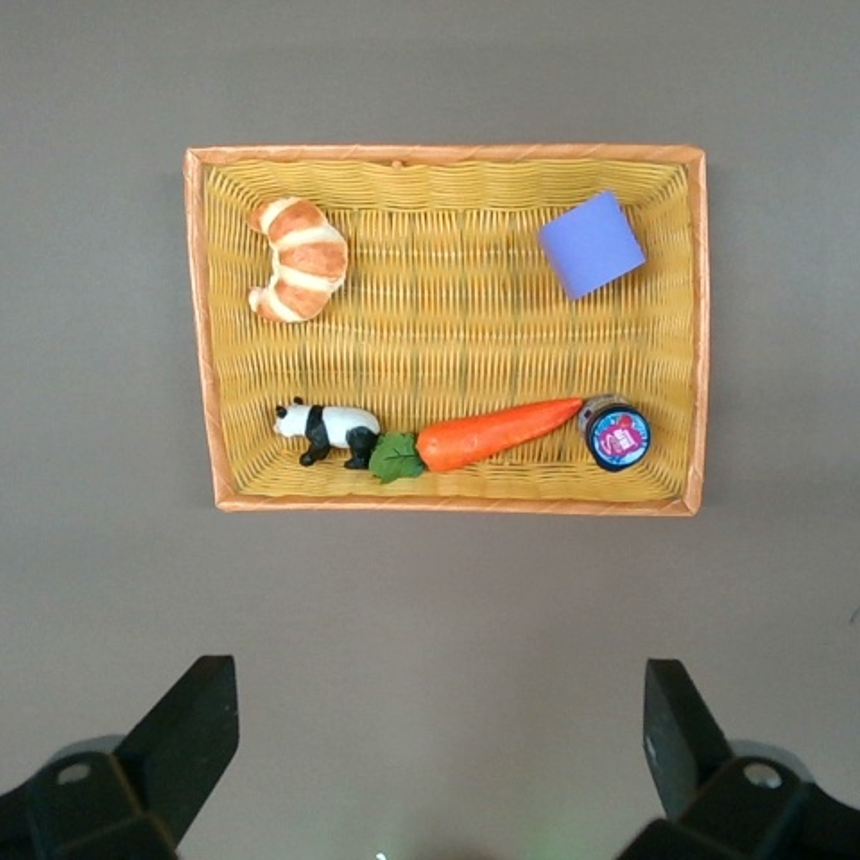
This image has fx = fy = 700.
The gap from the gripper tips to the carrot is around 42.3 cm.
